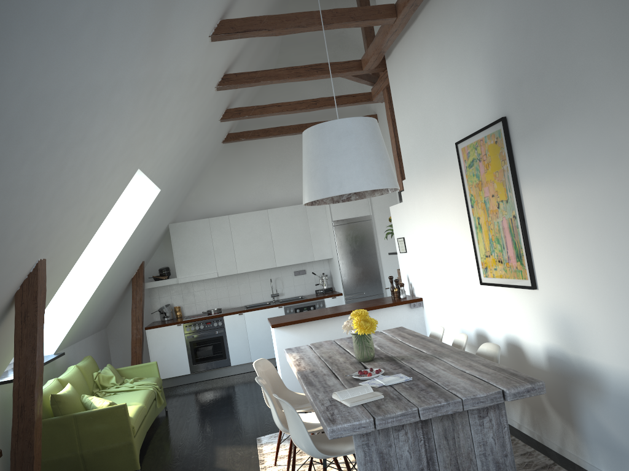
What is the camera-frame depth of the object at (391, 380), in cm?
323.3
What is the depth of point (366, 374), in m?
3.40
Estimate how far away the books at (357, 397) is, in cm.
298.7
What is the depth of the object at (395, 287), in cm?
633.3
